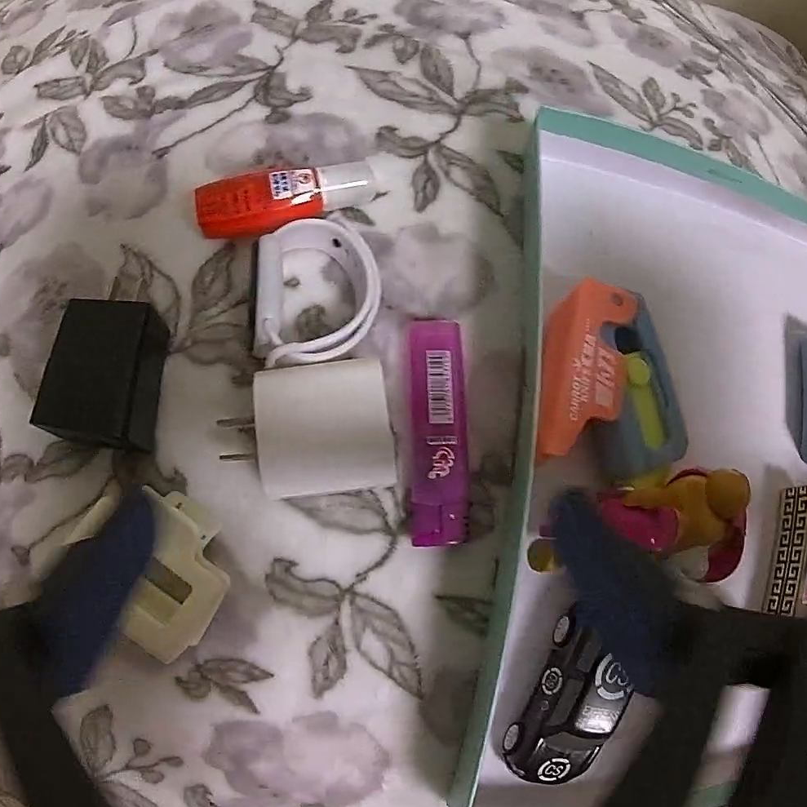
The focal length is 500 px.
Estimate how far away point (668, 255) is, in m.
0.199
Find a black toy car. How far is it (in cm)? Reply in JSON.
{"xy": [583, 691], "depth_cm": 11.8}
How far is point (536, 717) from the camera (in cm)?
12.6
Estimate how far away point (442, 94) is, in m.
0.234
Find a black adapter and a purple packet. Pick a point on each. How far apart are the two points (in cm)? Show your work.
Black adapter: pixel (102, 378), depth ≈ 15.6 cm
Purple packet: pixel (437, 408), depth ≈ 16.9 cm
Gap across the image ≈ 11.5 cm
Depth gap = 16.9 - 15.6 = 1.3 cm
Straight-line distance = sqrt(gap across the image^2 + depth gap^2) = sqrt(11.5^2 + 1.3^2) = 11.6 cm
